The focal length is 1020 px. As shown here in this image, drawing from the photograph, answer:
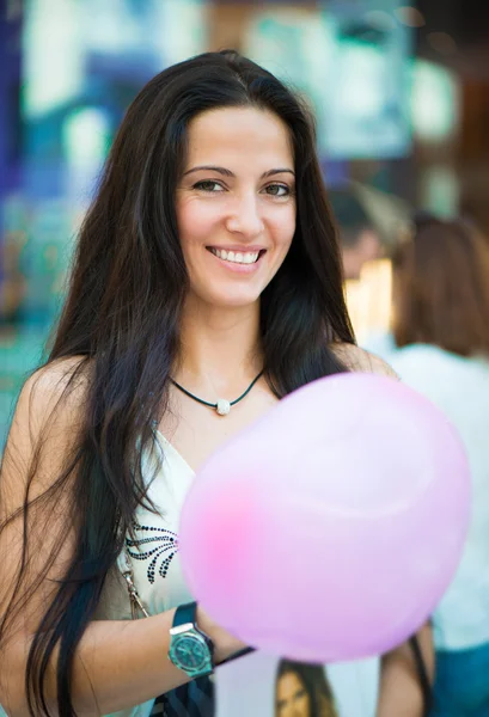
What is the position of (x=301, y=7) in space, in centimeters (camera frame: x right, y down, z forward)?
(27, -167, 484)

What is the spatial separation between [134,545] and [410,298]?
1569mm

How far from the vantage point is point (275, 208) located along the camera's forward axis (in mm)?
1538

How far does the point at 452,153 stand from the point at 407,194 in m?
1.11

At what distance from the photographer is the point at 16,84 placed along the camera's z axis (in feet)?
13.9

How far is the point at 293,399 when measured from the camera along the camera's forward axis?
117 centimetres

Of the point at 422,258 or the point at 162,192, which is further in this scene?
the point at 422,258

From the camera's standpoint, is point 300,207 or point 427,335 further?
point 427,335

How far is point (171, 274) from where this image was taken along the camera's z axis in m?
1.55

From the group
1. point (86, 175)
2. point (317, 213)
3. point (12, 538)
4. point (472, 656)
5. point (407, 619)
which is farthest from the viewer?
point (86, 175)

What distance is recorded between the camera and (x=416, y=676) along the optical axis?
159 cm

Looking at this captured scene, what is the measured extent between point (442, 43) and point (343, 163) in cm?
186

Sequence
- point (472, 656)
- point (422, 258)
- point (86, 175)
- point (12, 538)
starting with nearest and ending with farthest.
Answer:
1. point (12, 538)
2. point (472, 656)
3. point (422, 258)
4. point (86, 175)

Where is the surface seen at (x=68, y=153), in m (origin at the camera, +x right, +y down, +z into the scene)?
(-0.75, -0.88, 4.36)

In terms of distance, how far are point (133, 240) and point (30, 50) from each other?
3089mm

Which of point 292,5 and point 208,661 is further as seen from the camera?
point 292,5

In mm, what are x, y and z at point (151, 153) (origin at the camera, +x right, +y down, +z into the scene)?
(-139, -306, 1516)

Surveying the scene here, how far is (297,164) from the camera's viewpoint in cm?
163

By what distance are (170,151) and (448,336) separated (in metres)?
1.39

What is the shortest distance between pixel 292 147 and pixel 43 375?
53 centimetres

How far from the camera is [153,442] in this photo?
1.50 meters

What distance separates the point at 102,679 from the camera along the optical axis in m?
1.33

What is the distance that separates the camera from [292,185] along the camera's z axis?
158 centimetres
